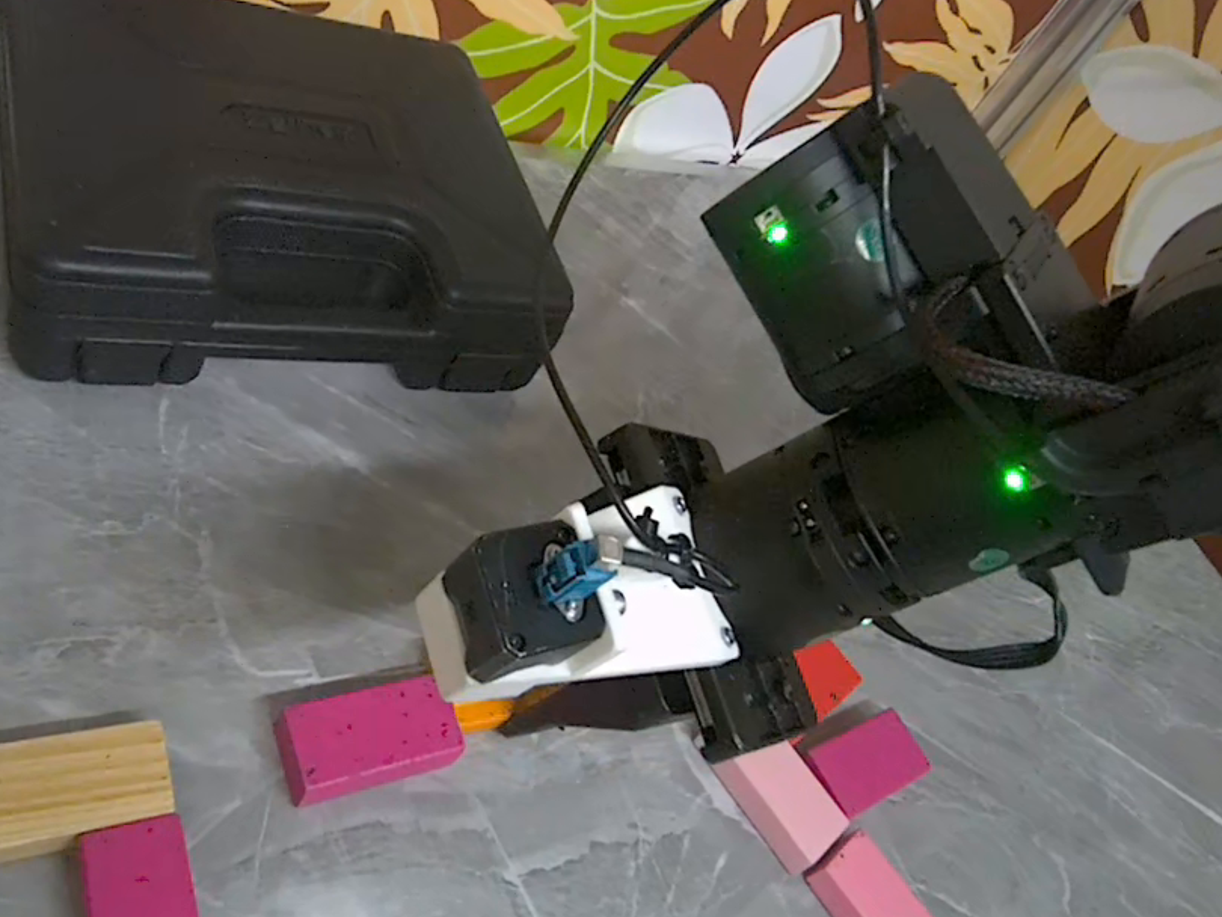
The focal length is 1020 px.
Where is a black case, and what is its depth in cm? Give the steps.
Pixel: (261, 171)
Opposite edges: (2, 169), (524, 178)
Size in the image = √((524 − 2)² + (178 − 169)²) = 522 px
True size ≈ 22.6 cm
Distance from the camera = focal length × true size ÷ size in the image = 1020 × 22.6 ÷ 522 = 44.2 cm
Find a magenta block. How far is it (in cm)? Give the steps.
Pixel: (371, 736)
Opposite edges: (282, 759), (454, 716)
Size in the image = √((454 − 282)² + (759 − 716)²) = 177 px
True size ≈ 6.1 cm
Distance from the camera = focal length × true size ÷ size in the image = 1020 × 6.1 ÷ 177 = 35.2 cm
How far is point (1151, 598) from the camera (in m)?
0.610
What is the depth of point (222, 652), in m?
0.358
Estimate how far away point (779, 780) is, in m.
0.401
